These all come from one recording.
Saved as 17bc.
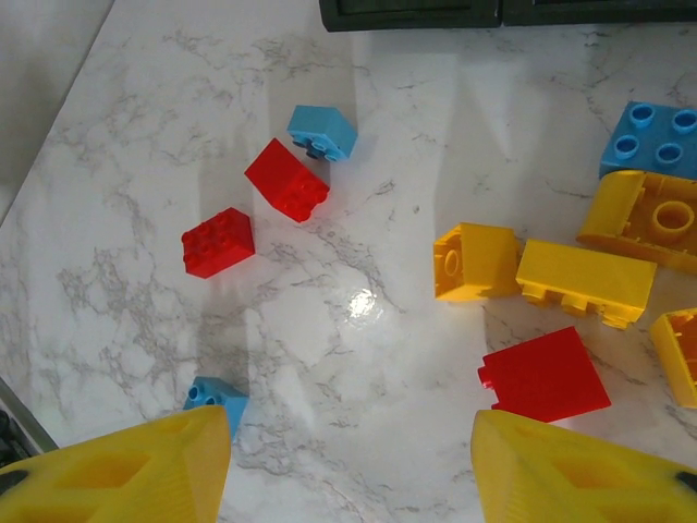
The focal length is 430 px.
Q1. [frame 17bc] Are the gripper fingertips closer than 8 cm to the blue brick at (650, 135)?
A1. No.

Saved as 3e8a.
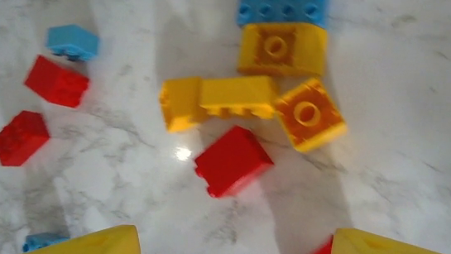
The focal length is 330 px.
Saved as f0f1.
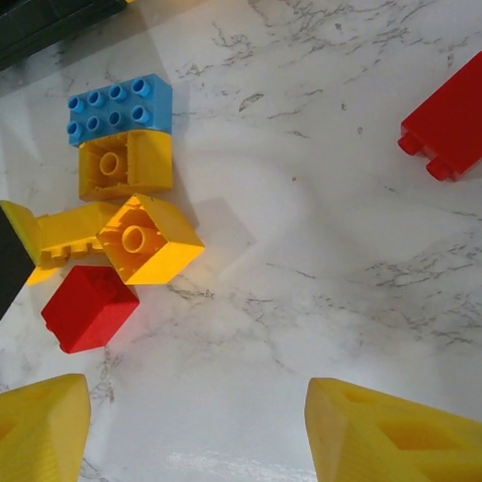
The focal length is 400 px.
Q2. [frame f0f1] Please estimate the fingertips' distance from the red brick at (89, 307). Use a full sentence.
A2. From the fingertips, the distance to the red brick at (89, 307) comes to 13.0 cm.

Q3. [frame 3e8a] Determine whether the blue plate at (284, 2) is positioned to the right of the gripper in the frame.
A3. Yes.

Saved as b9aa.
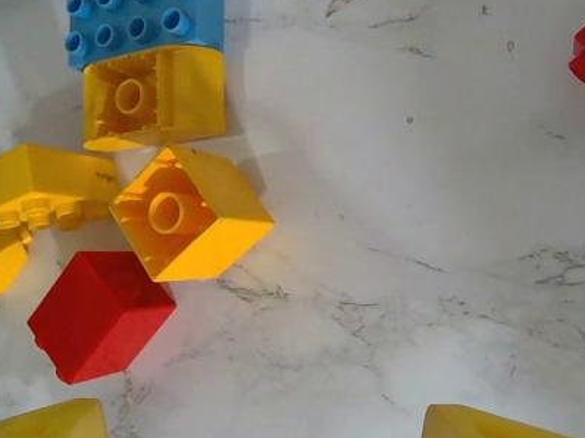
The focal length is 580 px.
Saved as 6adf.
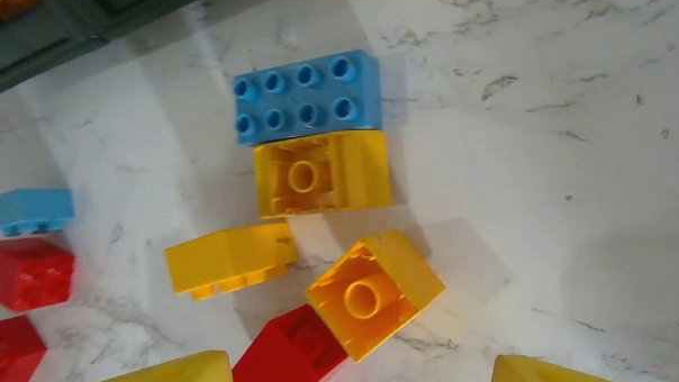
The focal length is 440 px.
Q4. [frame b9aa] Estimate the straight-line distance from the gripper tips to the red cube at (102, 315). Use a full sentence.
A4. From the end effector fingertips to the red cube at (102, 315) it is 12.3 cm.

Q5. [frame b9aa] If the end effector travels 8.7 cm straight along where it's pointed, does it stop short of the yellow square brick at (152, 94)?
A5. Yes.

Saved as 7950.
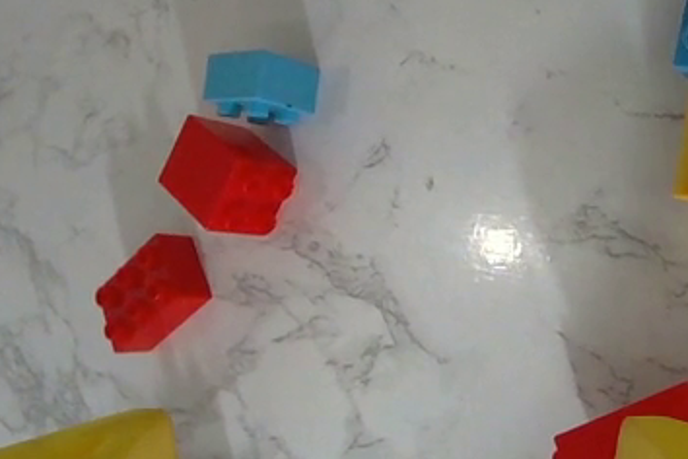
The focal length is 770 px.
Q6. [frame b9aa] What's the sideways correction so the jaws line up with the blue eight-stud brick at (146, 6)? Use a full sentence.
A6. The off-center distance of the blue eight-stud brick at (146, 6) from the gripper centerline is 4.6 cm to the left.

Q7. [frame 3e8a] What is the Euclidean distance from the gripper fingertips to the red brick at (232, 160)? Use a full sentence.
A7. The red brick at (232, 160) is located 11.6 cm from the end effector's fingertips.

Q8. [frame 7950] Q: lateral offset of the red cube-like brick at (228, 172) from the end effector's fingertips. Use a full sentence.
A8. Relative to the jaws, the side-to-side position of the red cube-like brick at (228, 172) is 6.3 cm to the left.

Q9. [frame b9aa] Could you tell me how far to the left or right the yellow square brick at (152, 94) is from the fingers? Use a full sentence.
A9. The horizontal offset in the image from the tool tip to the yellow square brick at (152, 94) is 4.3 cm to the left.

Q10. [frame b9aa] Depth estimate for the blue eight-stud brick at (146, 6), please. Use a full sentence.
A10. Looking through the camera, the blue eight-stud brick at (146, 6) is about 22.0 cm away.

